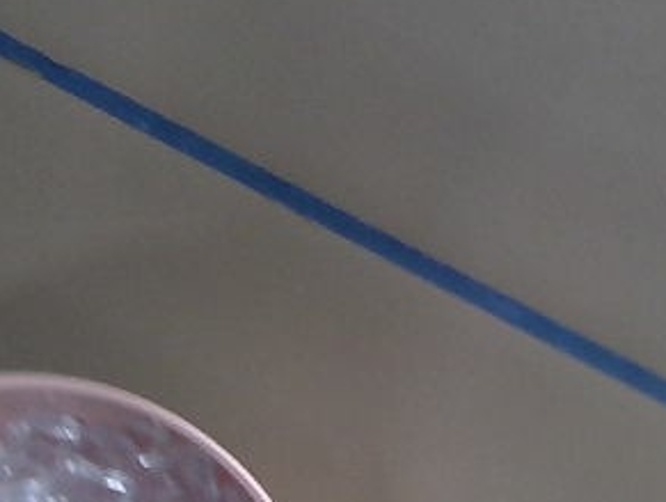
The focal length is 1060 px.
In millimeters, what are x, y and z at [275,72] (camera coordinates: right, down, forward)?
(-23, -73, 446)

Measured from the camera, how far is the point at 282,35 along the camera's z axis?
0.447 metres

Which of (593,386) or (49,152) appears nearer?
(593,386)

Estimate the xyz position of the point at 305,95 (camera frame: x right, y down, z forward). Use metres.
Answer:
(-0.011, -0.064, 0.444)

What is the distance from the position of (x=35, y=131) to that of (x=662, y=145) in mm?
258

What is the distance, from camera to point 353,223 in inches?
17.23

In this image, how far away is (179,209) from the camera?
0.446m

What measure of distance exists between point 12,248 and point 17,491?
0.361ft

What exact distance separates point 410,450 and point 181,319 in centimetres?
10.8

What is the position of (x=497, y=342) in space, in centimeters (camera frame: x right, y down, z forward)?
(6.7, 3.7, 42.7)

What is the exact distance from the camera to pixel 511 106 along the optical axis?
43.5cm

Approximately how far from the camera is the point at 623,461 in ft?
1.369

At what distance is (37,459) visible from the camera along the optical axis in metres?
0.391

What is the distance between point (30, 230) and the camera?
0.452 m

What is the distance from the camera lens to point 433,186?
435mm

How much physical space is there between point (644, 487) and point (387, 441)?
0.348ft

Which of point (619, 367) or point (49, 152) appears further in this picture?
point (49, 152)

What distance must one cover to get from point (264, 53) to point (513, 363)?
0.537ft

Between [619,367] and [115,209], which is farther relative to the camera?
[115,209]

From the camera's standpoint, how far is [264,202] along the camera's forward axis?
442 millimetres

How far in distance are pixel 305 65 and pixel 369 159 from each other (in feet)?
0.155
